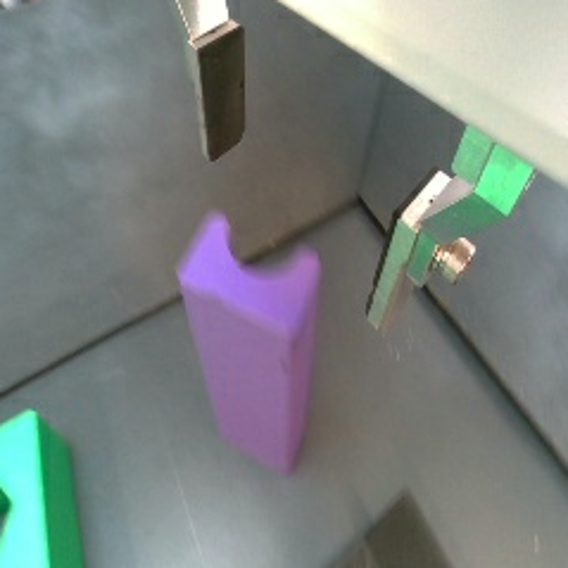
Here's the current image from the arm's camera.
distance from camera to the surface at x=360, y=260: 37.1 centimetres
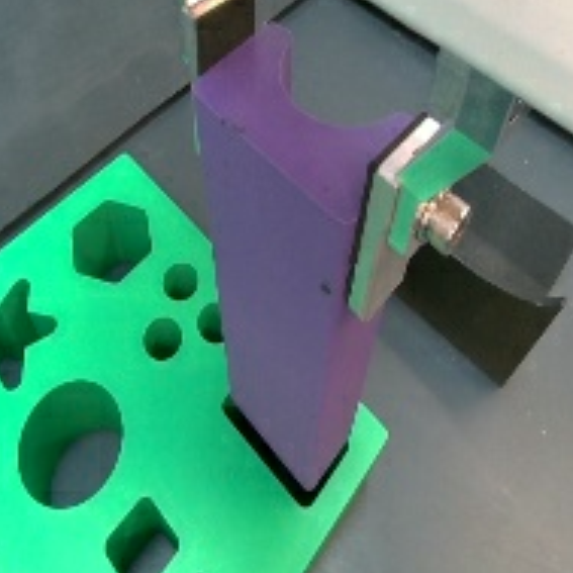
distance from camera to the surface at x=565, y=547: 28.5 centimetres
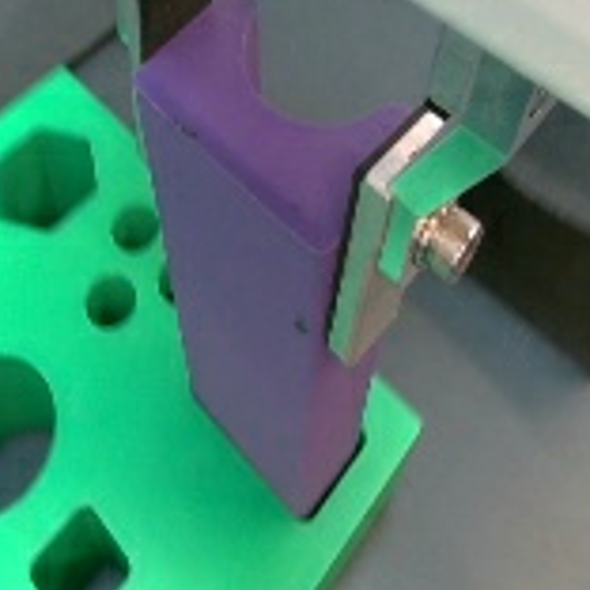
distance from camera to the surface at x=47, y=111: 29.0 centimetres
